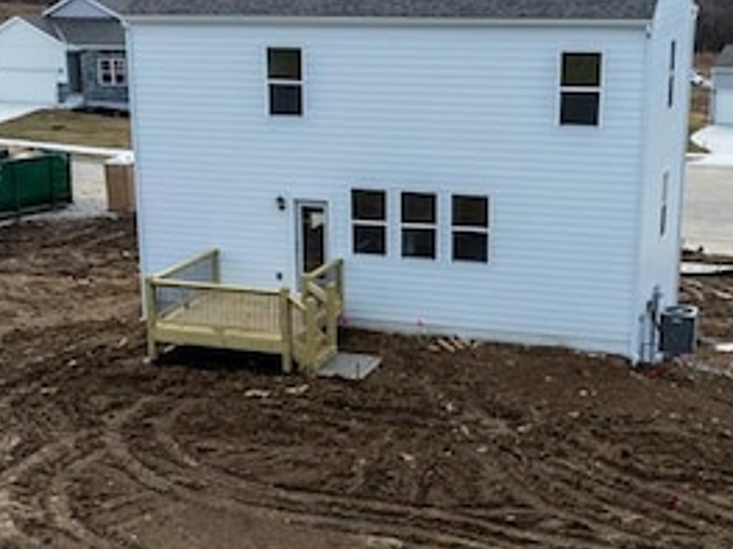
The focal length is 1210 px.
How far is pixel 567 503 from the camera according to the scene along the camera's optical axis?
1347cm

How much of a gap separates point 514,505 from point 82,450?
540cm

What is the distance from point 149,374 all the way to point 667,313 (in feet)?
26.4

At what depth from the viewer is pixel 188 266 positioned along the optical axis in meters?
19.3

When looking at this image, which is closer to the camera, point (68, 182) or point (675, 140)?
point (675, 140)

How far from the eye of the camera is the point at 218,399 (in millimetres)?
16670

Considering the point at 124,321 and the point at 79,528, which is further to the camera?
the point at 124,321

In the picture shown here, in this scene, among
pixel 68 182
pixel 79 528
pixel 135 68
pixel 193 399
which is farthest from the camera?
pixel 68 182

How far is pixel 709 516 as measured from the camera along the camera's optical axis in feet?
43.2

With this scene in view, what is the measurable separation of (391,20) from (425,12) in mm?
507

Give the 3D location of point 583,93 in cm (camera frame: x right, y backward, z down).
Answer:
(313, -1750, -260)

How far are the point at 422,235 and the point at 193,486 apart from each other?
6.61 m

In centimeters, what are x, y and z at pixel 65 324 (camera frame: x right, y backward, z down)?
(-526, -2117, 89)

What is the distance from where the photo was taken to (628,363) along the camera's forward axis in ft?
59.5

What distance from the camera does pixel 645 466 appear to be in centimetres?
1445

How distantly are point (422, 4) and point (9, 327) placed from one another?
9.18m

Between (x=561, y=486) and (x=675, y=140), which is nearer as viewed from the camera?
(x=561, y=486)

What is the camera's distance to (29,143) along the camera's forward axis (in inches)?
1890

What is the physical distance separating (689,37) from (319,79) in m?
6.29

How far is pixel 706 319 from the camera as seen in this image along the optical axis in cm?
2240

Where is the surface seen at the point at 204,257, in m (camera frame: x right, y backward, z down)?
(-2.64, -19.84, -0.26)

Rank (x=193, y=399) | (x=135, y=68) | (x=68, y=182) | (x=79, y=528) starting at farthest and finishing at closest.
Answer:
1. (x=68, y=182)
2. (x=135, y=68)
3. (x=193, y=399)
4. (x=79, y=528)

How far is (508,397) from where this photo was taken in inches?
655
